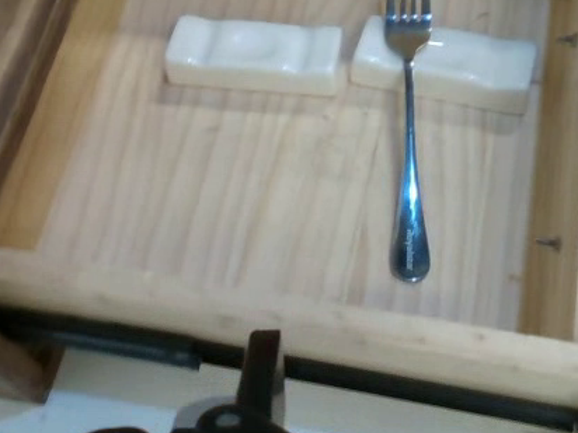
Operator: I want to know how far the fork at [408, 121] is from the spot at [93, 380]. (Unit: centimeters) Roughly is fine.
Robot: 23 centimeters
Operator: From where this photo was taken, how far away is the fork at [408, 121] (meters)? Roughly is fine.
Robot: 0.49 meters
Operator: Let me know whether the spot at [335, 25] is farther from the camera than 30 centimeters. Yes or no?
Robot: yes
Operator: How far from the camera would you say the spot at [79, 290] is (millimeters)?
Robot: 375 millimeters
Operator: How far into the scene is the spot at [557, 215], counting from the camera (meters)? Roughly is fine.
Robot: 0.42 meters
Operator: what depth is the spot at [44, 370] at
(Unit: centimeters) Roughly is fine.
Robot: 46 centimeters
